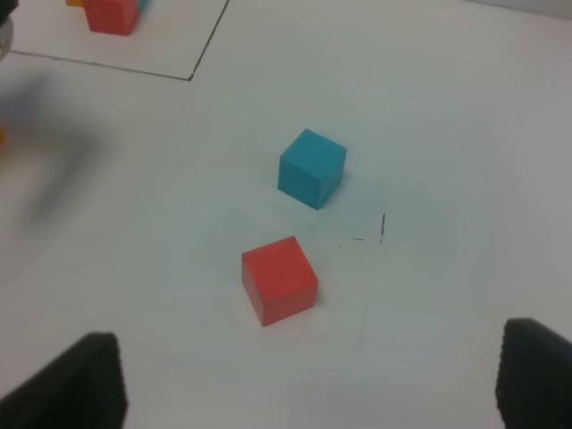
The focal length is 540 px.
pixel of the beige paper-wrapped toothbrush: Not visible.
viewer distance to the light blue cube @ <311, 168>: 0.413 m.
the spot at pixel <65, 88> distance from lens: 0.501 m.
can see the red cube: Yes.
